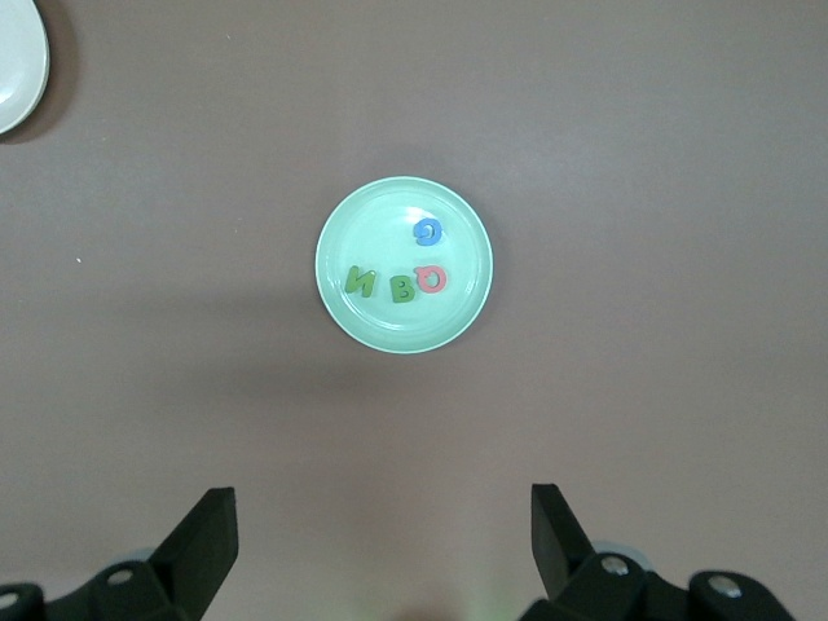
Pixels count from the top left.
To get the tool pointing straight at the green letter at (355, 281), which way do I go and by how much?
6 cm left and 5 cm up.
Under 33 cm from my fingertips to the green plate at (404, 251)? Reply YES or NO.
NO.
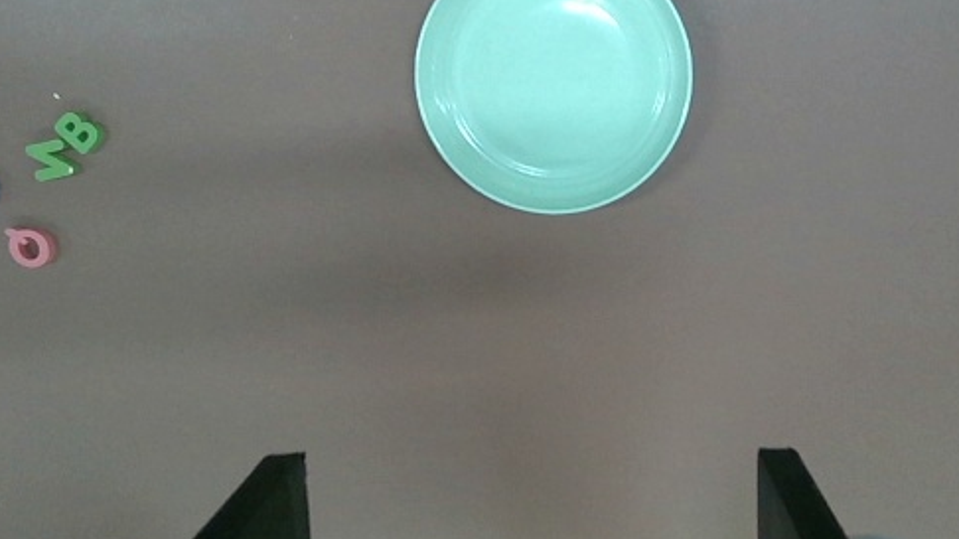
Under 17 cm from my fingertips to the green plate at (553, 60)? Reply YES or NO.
NO.
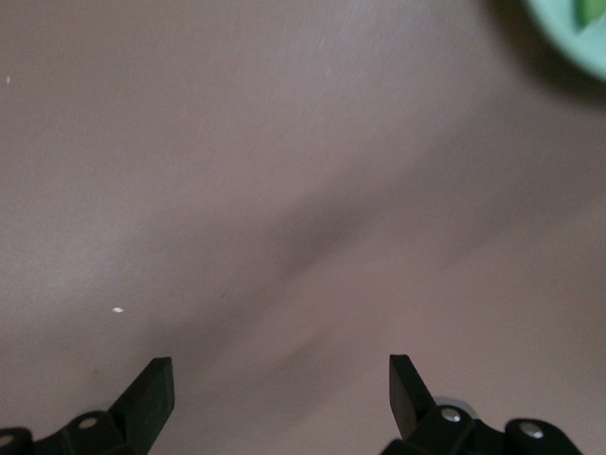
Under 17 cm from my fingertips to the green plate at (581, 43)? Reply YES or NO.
NO.
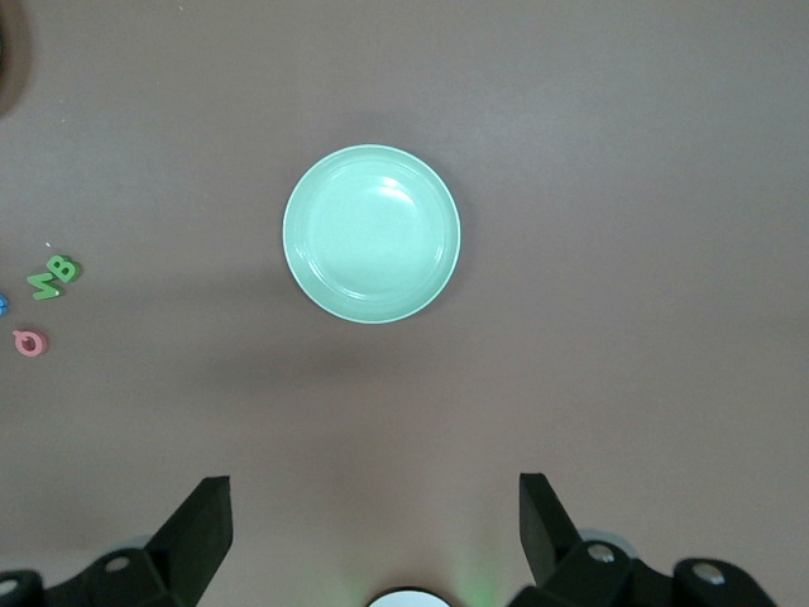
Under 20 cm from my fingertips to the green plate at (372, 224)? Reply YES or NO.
NO.
